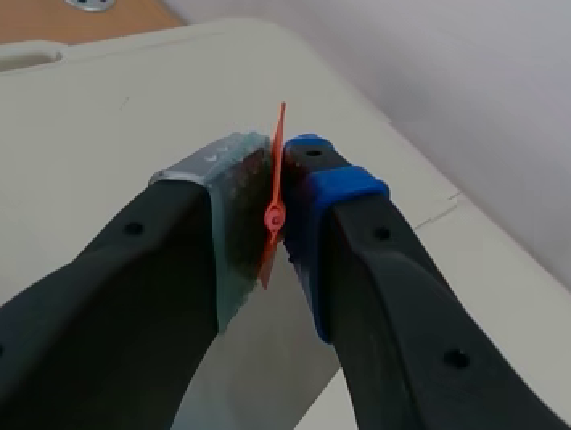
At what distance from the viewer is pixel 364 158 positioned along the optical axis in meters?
0.511

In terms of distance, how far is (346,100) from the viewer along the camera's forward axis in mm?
554

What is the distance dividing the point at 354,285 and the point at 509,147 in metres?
0.590

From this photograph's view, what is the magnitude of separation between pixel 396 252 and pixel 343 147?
43.2cm

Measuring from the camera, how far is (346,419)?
0.365 meters

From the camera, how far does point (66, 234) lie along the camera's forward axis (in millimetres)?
388

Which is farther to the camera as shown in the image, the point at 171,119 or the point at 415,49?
the point at 415,49

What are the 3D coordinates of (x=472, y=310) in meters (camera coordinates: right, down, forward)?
(0.131, 0.066, 0.443)

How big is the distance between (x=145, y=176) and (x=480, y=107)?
368mm

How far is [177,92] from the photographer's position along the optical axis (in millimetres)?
494

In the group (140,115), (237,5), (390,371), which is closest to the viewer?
(390,371)

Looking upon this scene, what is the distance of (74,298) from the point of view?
75 millimetres

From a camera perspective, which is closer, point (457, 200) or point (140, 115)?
point (140, 115)

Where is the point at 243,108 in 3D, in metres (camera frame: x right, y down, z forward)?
(-0.033, -0.086, 0.505)

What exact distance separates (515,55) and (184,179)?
556 mm

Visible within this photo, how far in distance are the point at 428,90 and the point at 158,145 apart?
1.117ft

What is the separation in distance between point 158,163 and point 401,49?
1.151ft

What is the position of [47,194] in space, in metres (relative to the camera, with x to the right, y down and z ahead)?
(-0.146, -0.014, 0.402)

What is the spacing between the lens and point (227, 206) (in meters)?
0.109

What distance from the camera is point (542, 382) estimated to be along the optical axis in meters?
0.421

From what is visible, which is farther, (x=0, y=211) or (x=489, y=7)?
(x=489, y=7)

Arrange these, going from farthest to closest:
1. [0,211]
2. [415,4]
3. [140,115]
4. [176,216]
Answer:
[415,4] → [140,115] → [0,211] → [176,216]

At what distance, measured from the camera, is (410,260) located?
8.4cm
